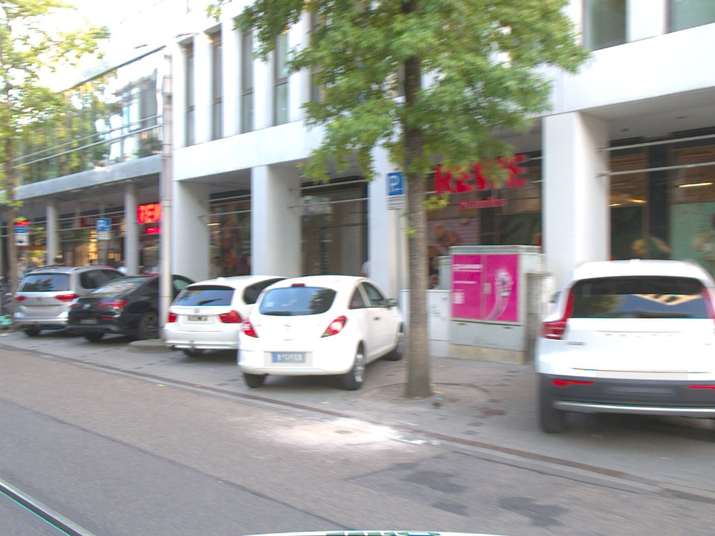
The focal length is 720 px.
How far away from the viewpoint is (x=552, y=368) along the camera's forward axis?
6836 millimetres

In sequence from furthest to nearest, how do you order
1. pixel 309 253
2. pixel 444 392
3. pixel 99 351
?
pixel 309 253
pixel 99 351
pixel 444 392

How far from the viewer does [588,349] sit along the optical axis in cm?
661

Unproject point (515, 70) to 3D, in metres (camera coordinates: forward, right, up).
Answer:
(7.72, 1.69, 2.01)

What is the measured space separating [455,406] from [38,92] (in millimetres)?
15368

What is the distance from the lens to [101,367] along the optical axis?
12.4 meters

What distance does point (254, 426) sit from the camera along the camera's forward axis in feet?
24.9

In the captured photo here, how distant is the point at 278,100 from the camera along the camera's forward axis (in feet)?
57.1

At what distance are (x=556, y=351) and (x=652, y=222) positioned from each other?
8573 mm

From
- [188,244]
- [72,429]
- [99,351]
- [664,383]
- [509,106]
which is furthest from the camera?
[188,244]

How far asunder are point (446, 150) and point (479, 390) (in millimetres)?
3096

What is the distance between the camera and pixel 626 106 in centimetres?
1105

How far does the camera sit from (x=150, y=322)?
15.5 m

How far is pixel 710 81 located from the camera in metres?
9.99

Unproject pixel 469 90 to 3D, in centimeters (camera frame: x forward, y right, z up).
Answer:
(829, 128, 195)

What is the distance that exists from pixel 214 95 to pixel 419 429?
1384cm

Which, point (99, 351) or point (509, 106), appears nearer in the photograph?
point (509, 106)

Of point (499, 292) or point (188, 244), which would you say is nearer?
point (499, 292)

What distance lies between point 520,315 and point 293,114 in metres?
7.58

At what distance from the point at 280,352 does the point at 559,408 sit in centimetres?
392

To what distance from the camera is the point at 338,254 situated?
79.3 feet

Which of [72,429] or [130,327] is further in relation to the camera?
[130,327]

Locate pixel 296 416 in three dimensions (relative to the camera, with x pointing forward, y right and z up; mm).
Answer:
(8197, -686, -1603)
